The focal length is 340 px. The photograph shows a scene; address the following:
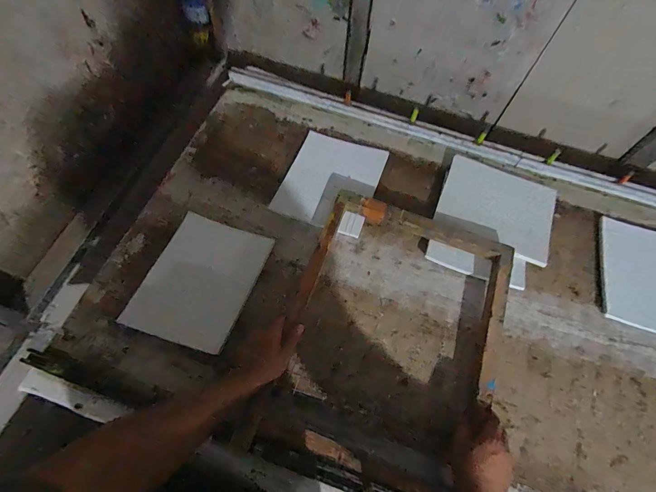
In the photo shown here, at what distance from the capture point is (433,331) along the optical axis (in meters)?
0.695

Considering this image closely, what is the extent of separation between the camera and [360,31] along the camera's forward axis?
1.098m

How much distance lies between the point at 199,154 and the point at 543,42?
1.015 meters

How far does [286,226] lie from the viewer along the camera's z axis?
0.787 meters

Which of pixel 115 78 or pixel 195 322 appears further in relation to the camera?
pixel 115 78

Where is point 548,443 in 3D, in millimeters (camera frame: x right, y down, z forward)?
(402, 360, 616)

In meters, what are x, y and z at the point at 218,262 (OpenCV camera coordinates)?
(-0.237, 0.036, 0.733)

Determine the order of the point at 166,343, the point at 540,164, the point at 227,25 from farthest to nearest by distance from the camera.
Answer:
the point at 227,25, the point at 540,164, the point at 166,343

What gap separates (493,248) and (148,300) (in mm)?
728

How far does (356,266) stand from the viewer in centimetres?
75.8

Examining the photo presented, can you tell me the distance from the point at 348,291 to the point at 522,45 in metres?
0.910

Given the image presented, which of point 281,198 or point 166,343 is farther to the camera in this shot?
point 281,198

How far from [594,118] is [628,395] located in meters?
0.898

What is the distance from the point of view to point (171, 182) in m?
0.791

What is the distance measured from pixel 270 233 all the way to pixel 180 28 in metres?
0.838

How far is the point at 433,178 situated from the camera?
0.858m

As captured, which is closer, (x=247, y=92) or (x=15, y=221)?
(x=15, y=221)

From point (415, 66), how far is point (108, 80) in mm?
938

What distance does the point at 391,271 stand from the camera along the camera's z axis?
0.758m

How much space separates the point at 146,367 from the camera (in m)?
0.620

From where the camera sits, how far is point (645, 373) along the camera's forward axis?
68.1 centimetres

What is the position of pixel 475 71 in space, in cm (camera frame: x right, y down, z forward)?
(47.9, -56.7, 109.8)

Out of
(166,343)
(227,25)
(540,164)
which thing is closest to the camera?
(166,343)
